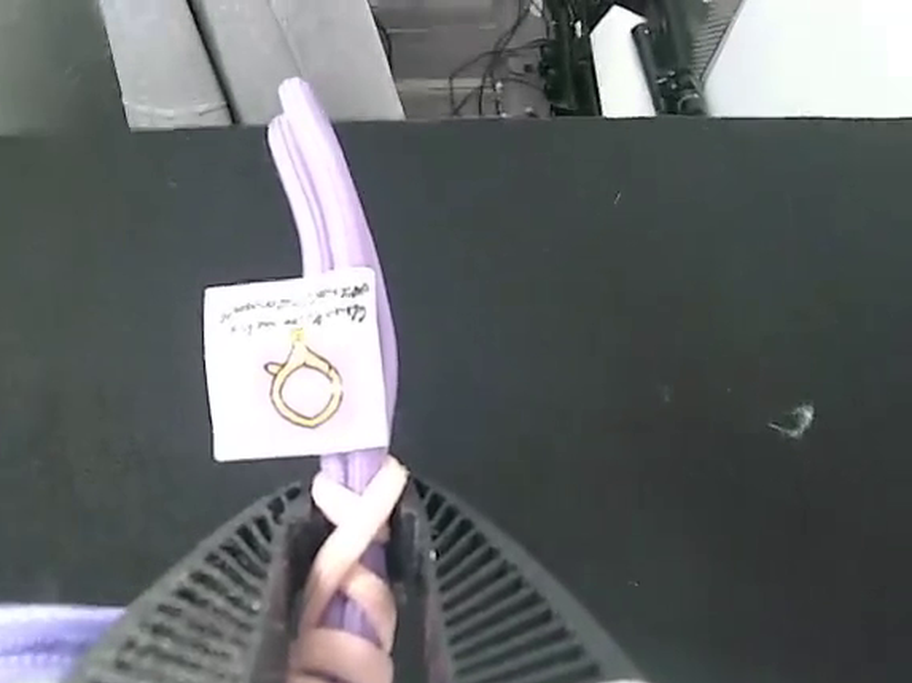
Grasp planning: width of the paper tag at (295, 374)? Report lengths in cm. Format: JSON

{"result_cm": 3.2}

